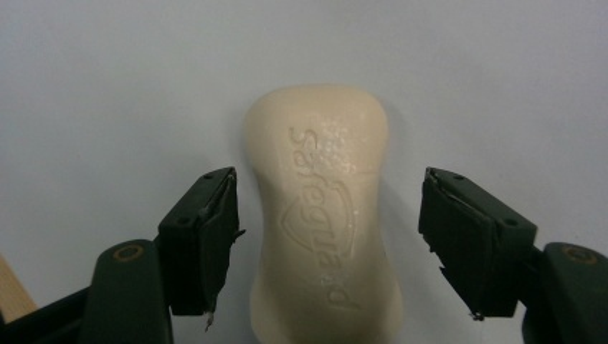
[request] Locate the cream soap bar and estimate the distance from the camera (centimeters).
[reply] (323, 215), 9.6 centimeters
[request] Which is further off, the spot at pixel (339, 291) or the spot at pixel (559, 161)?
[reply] Out of the spot at pixel (339, 291) and the spot at pixel (559, 161), the one further from the camera is the spot at pixel (559, 161).
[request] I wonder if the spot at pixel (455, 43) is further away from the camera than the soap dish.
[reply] I don't see the soap dish anywhere in the frame.
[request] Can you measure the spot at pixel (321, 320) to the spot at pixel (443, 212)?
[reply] Measured point to point, the spot at pixel (321, 320) and the spot at pixel (443, 212) are 4.7 centimeters apart.
